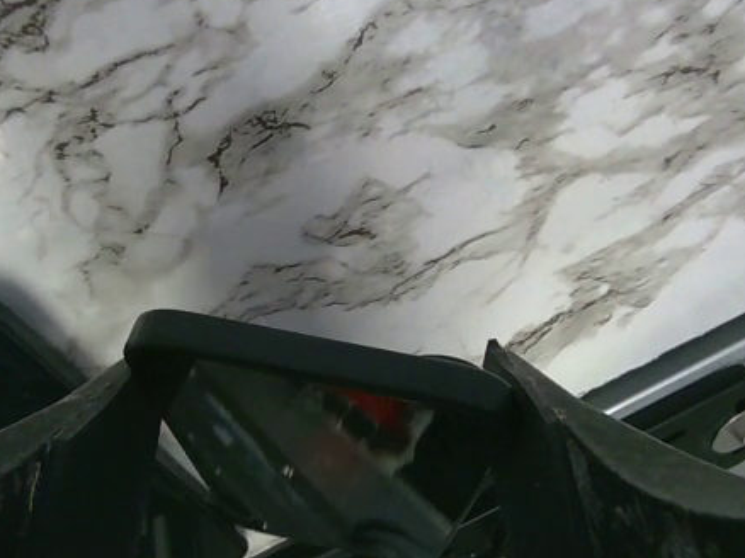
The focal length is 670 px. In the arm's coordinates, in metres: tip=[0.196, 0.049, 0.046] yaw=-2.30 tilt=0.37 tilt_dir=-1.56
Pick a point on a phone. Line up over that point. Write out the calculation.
Phone: pixel (317, 453)
Going straight down, the gripper lands at: (325, 365)
Error right in the image ≈ -0.007 m
Error up in the image ≈ -0.006 m
Image right, in the arm's axes = (cos(yaw), sin(yaw)) = (cos(-2.30), sin(-2.30)) = (-0.666, -0.746)
Image up, in the arm's axes = (-sin(yaw), cos(yaw)) = (0.746, -0.666)
Move = error right × image right + error up × image up = -0.007 × (-0.666, -0.746) + (-0.006) × (0.746, -0.666) = (0.000, 0.009) m
Target = tip + move = (0.196, 0.049) + (0.000, 0.009) = (0.196, 0.058) m
Length of the move = √(0.000² + 0.009²) = 0.009 m
Lined up before the move (within 0.02 m)? 0.009 < 0.02, so yes
